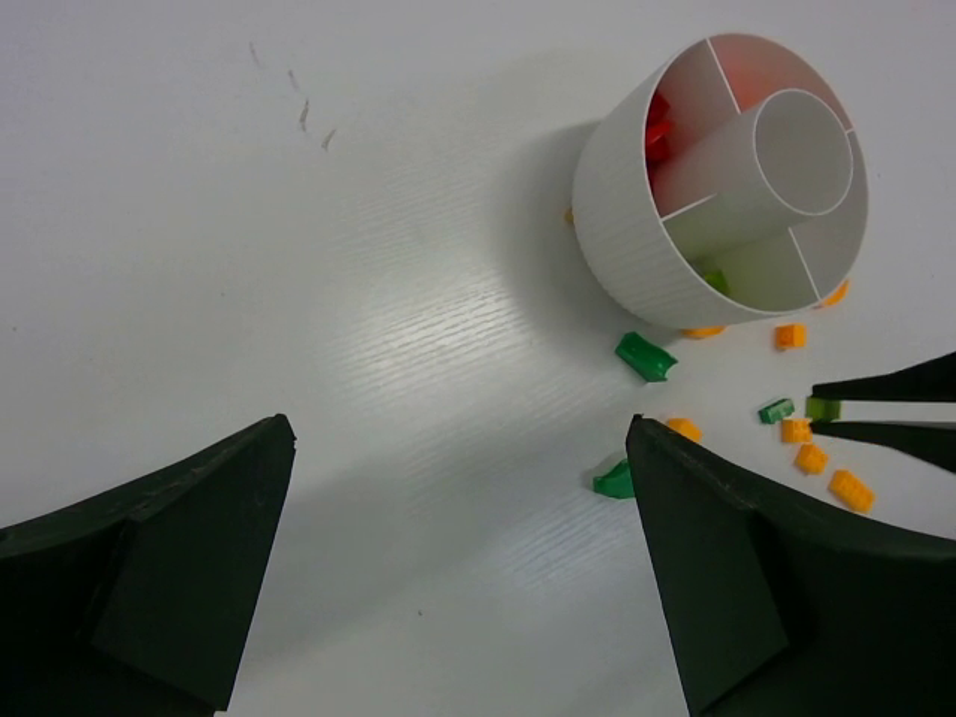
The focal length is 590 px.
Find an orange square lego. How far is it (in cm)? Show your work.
Location: (847, 486)
Edge pixels: (833, 475), (871, 507)
Span in pixels = √((871 - 833)² + (507 - 475)²) = 50 px
Real span ≈ 3.7 cm
Depth = focal length · real span / span in pixels = 590 · 3.7 / 50 = 43.7 cm
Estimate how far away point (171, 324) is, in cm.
28.4
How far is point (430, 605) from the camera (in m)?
0.314
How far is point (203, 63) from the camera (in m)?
0.299
